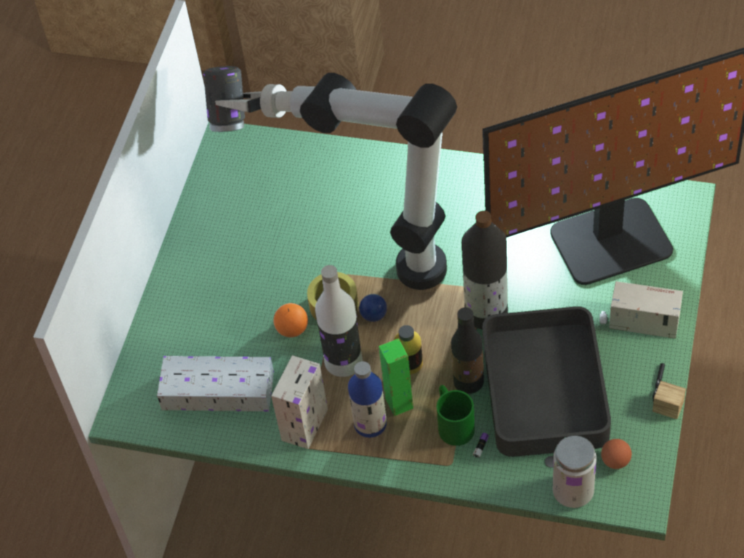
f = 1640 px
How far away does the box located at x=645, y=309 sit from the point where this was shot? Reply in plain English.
Close to 3.21 meters.
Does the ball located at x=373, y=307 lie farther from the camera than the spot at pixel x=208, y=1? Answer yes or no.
No.
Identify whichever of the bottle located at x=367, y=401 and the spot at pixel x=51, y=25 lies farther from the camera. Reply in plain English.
The spot at pixel x=51, y=25 sits farther back.
